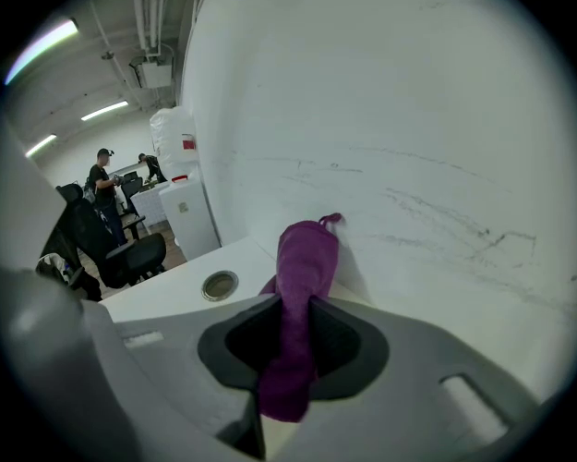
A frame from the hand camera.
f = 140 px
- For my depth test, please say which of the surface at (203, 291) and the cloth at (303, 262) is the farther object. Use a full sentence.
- As for the surface at (203, 291) and the cloth at (303, 262), the farther away is the surface at (203, 291).
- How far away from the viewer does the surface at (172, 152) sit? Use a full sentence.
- The camera's distance to the surface at (172, 152) comes out to 663 mm.
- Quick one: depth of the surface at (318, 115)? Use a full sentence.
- Seen from the camera, the surface at (318, 115) lies at a depth of 96 mm.
